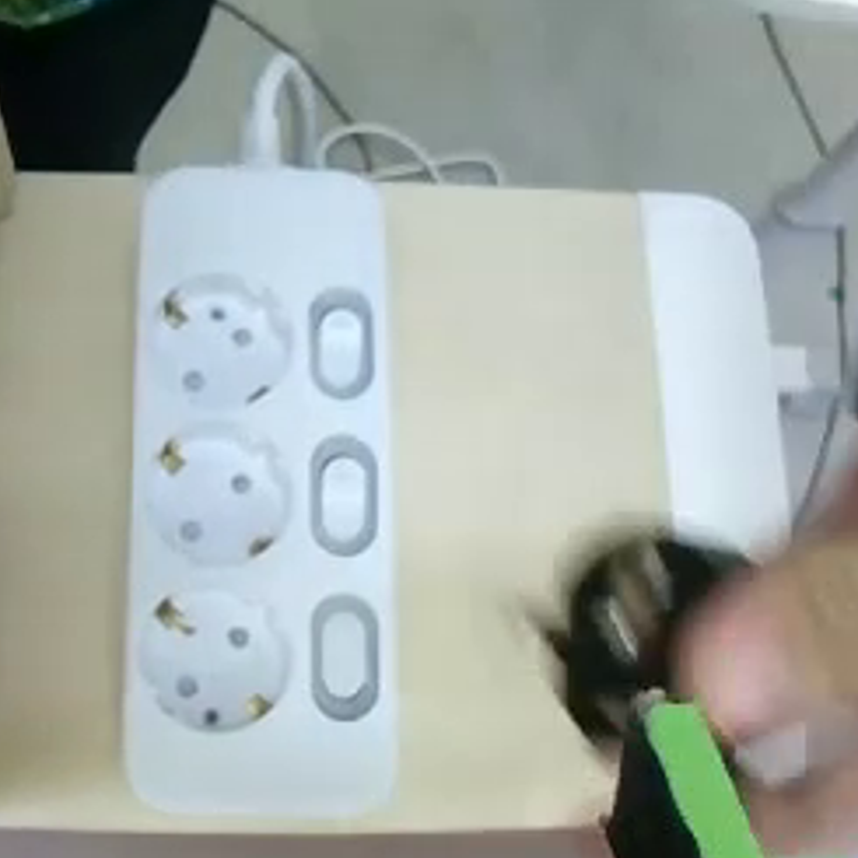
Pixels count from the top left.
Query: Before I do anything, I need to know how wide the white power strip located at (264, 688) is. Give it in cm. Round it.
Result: Approximately 7 centimetres.
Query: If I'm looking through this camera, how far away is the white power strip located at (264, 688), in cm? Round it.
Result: Approximately 31 centimetres.
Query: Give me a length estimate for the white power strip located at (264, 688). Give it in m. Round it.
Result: Approximately 0.18 metres.
